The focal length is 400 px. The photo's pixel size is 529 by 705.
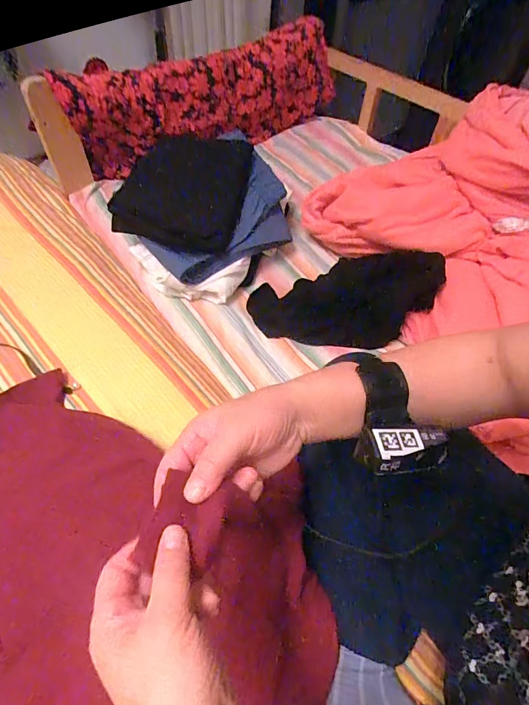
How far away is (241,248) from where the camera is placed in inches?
28.77

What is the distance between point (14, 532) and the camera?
1.459 ft

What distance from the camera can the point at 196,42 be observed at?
1.32 metres

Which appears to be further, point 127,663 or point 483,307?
point 483,307

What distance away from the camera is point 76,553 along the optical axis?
0.43 meters

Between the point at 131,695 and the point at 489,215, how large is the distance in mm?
826

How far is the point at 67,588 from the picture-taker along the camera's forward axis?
41.7cm

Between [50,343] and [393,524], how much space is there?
539 mm

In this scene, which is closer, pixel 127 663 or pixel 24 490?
pixel 127 663

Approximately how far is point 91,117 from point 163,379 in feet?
1.84

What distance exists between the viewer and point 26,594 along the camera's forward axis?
41.4 cm

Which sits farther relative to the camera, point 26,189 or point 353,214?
point 26,189

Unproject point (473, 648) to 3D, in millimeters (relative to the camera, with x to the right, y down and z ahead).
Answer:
(169, 238, 318)

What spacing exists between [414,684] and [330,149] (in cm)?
103.8

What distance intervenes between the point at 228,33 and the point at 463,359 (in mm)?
1292

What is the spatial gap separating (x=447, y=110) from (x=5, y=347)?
39.10 inches

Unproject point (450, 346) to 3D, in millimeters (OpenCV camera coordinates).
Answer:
(162, -5, 344)

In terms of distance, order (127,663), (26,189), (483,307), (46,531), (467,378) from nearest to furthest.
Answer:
(127,663) < (467,378) < (46,531) < (483,307) < (26,189)

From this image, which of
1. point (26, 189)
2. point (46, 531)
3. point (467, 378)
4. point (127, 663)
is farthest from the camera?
point (26, 189)

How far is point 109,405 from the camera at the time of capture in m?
0.55

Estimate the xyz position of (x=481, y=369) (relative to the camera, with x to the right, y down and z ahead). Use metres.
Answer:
(0.179, 0.014, 0.327)

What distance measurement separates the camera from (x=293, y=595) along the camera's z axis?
426 mm

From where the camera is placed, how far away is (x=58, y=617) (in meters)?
0.40
